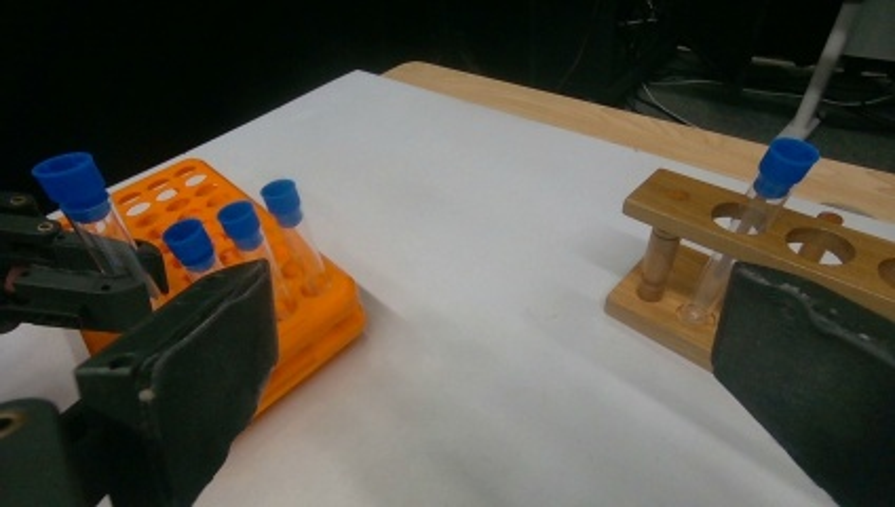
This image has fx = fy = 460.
Prompt: Say the test tube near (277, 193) is blown leftward. Does it drift toward the middle or the edge of the image?
[1] the edge [2] the middle
Response: [1] the edge

Prompt: Would panning the wrist camera slightly left bring the test tube nearer the image centre?
[1] no [2] yes
Response: [2] yes

